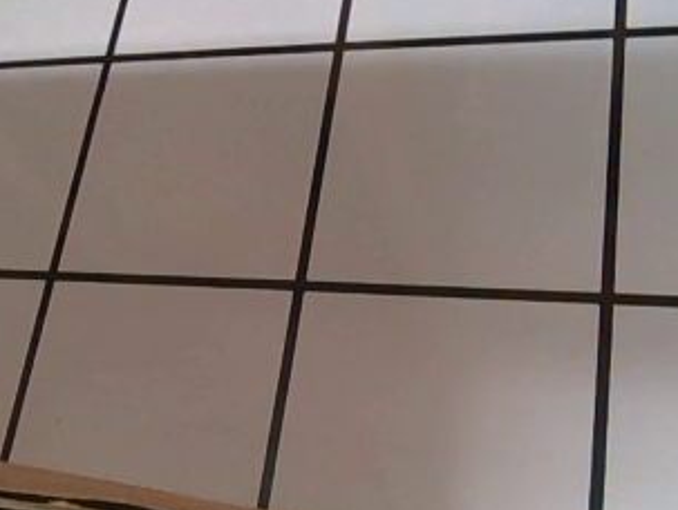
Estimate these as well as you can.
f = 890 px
**Question:** Estimate the real-world distance between the spot at pixel column 518, row 104 and the spot at pixel column 399, row 202. Reply in plain English.
**Answer:** Close to 0.054 m.

**Question:** How much more remote from the camera is the spot at pixel column 34, row 332 than the spot at pixel column 609, row 410? Reply in plain English.
**Answer:** 0.054 m, approximately.

**Question:** Straight-line distance, the spot at pixel column 504, row 90 to the spot at pixel column 323, row 189? Reply in plain English.
**Answer:** My estimate is 0.072 m.

**Question:** How much distance separates the camera from the spot at pixel column 399, row 202? Reply in plain English.
**Answer:** It's 0.315 m away.

**Question:** How far would I have to move to get from the spot at pixel column 609, row 410 to the spot at pixel column 34, row 332 in a straight line? Reply in plain English.
**Answer:** Around 0.203 m, point to point.

**Question:** What depth does the camera see the spot at pixel column 504, row 90 at? Reply in plain English.
**Answer:** The depth is 0.326 m.

**Question:** Let me know the depth of the spot at pixel column 518, row 104. Reply in plain English.
**Answer:** Depth: 0.322 m.

